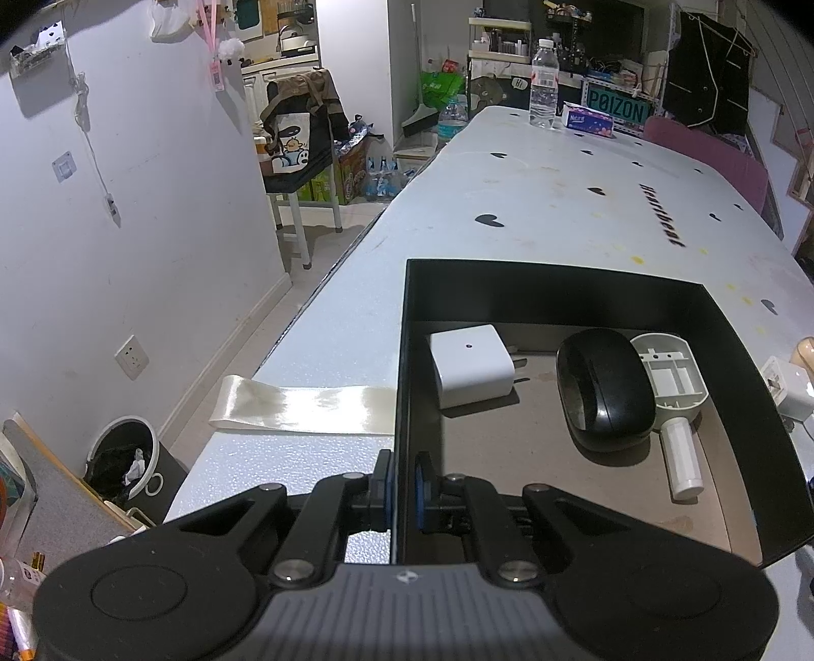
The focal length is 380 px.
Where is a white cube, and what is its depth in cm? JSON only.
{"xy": [473, 361], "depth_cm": 20.3}
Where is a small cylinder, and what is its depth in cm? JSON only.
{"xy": [676, 434], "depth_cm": 17.8}
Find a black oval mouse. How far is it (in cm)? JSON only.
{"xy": [606, 391], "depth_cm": 18.2}
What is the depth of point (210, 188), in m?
0.935
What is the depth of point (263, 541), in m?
0.073
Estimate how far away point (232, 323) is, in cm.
121.3
